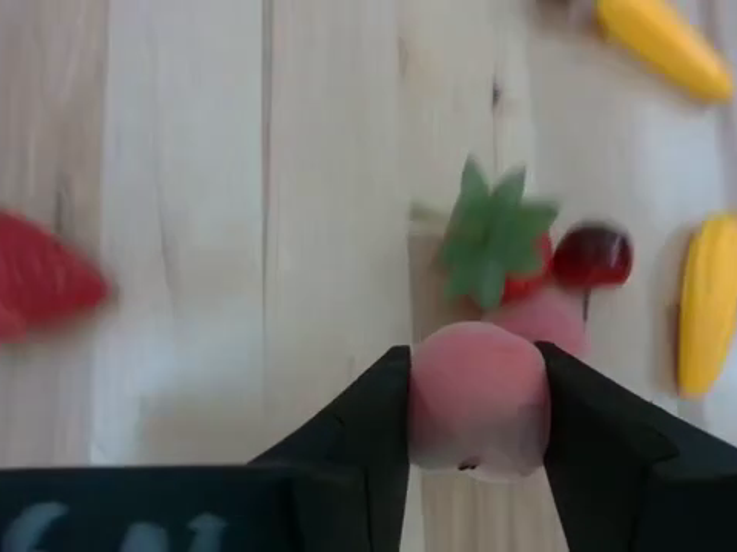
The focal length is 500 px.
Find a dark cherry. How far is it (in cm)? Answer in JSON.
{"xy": [594, 252], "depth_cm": 14.9}
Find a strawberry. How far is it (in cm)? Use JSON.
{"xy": [11, 284], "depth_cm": 11.1}
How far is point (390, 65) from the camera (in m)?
0.165
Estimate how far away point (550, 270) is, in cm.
15.1
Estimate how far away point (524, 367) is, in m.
0.092
